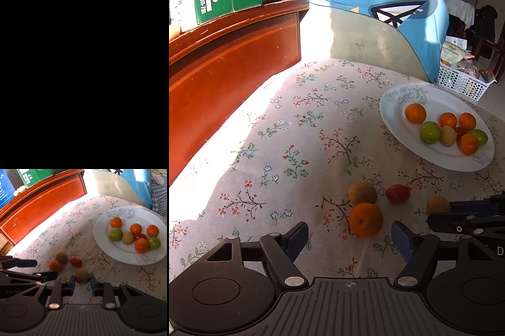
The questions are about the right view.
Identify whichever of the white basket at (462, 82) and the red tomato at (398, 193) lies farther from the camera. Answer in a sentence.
It's the white basket.
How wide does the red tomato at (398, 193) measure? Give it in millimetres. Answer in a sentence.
I'd put it at 20 mm.
